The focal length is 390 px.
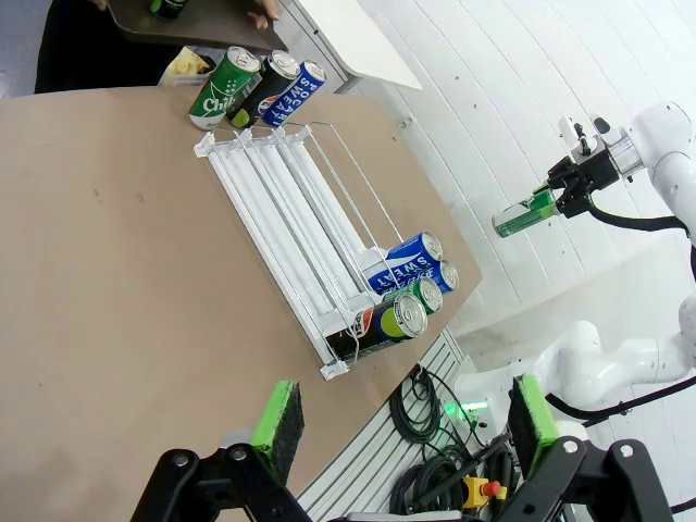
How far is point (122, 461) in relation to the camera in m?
0.296

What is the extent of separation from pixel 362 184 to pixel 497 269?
4.745ft

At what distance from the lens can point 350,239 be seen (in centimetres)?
67.5

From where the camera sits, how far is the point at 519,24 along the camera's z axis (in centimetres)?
150.7

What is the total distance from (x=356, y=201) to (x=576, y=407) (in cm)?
65.1

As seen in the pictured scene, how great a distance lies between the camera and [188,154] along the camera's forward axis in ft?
1.647

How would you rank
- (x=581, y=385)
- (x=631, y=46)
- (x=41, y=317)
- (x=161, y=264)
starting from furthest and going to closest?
1. (x=631, y=46)
2. (x=581, y=385)
3. (x=161, y=264)
4. (x=41, y=317)

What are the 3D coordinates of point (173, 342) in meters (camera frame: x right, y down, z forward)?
(-0.187, 0.082, 0.390)

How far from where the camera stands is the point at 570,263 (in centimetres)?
176.4

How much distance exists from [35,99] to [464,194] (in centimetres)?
193.1

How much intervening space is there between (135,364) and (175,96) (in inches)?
15.82

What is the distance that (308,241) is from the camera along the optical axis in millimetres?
595

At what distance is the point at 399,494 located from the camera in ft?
2.282

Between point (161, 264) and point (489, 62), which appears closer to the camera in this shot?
point (161, 264)

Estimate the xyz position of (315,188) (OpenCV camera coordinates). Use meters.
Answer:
(-0.054, -0.132, 0.667)

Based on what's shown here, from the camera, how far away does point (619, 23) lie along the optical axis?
4.054ft

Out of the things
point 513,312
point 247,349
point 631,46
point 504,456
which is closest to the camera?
point 247,349

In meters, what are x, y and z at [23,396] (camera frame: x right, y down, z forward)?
(-0.290, 0.117, 0.251)

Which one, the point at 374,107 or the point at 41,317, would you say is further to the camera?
the point at 374,107

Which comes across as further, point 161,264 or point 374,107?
point 374,107

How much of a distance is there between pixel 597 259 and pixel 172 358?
192.6cm

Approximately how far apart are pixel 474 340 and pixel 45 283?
2187 millimetres

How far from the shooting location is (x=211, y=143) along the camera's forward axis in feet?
1.669
